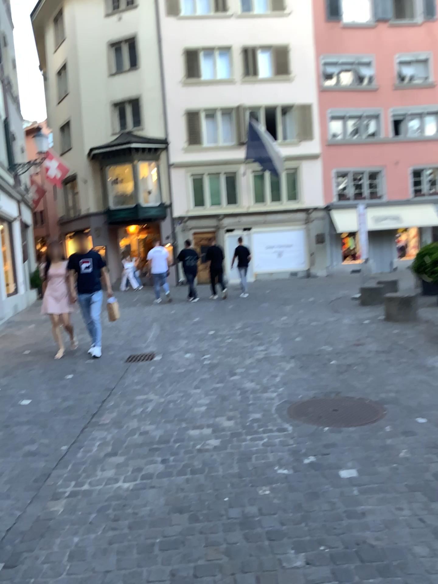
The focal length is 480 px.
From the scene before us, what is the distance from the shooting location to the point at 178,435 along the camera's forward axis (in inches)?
135

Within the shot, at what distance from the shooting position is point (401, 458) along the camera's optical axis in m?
2.79

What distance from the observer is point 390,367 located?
4.61 meters

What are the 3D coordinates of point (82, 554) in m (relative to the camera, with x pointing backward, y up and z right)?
(-2.14, -1.19, -0.60)

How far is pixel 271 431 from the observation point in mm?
3350

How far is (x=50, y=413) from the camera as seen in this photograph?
414 cm

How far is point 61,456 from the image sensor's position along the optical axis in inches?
127

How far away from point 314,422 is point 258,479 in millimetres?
920

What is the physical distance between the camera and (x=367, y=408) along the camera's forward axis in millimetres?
3635

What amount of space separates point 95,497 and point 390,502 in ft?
5.02

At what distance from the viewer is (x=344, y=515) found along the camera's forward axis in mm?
2236

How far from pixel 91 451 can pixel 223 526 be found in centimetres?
136

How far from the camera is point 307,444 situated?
3.07 m

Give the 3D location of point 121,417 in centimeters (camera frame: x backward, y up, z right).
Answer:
(-393, -107, -79)

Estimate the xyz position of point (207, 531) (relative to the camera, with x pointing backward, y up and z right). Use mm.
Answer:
(-2219, -1129, -48)
